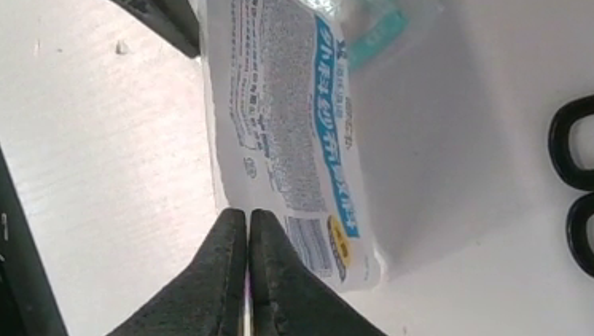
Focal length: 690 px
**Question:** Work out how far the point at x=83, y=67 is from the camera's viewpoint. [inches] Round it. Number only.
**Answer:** 11

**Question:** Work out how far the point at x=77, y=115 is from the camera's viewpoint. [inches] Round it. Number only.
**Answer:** 11

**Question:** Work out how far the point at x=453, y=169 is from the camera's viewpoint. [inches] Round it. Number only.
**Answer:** 10

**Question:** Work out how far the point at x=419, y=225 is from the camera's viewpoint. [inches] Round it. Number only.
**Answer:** 10

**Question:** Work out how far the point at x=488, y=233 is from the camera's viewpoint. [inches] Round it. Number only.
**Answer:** 10

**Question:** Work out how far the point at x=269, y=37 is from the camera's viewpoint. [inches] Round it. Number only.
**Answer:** 7

